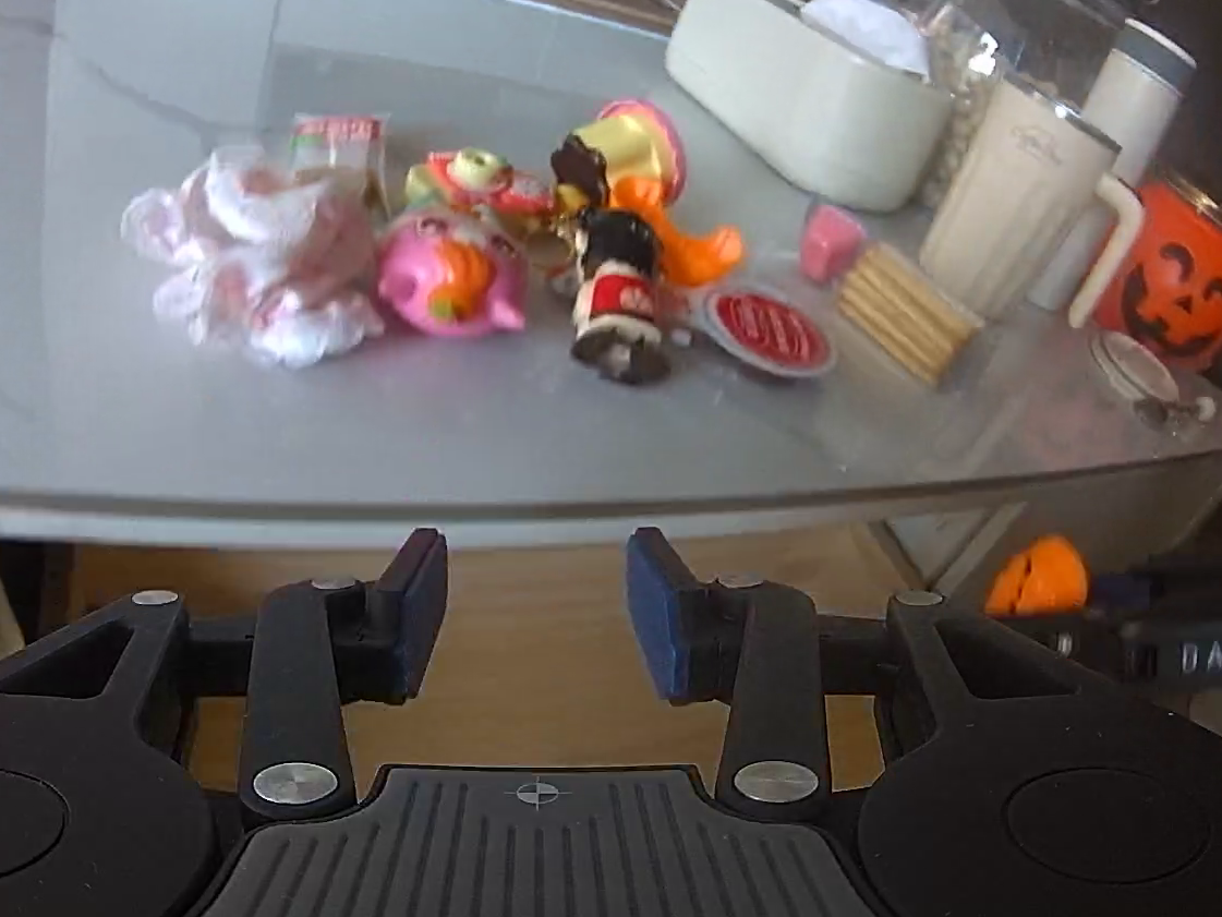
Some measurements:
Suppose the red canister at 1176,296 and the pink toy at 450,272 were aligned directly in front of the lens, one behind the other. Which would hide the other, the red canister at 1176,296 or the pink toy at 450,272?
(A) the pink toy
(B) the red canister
A
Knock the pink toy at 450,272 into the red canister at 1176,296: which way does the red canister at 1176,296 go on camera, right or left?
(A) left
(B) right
B
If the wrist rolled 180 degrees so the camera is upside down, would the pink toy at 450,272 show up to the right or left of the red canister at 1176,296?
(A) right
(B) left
A
